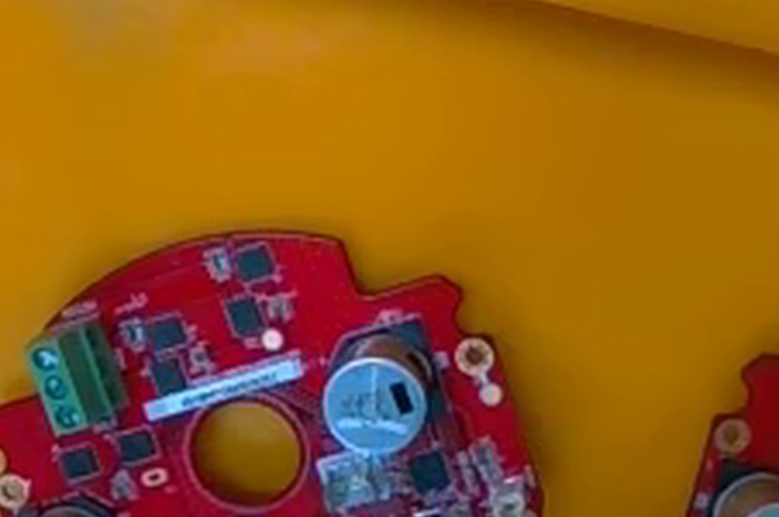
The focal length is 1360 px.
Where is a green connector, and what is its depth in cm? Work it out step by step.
Position in the image: (74, 373)
Edge pixels: (60, 327), (92, 422)
Span in pixels = √((92 − 60)² + (422 − 327)²) = 100 px
True span ≈ 1.6 cm
Depth = focal length × true span / span in pixels = 1360 × 1.6 / 100 = 21.8 cm
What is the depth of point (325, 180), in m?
0.221
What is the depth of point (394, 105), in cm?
21.7
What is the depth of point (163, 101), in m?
0.217
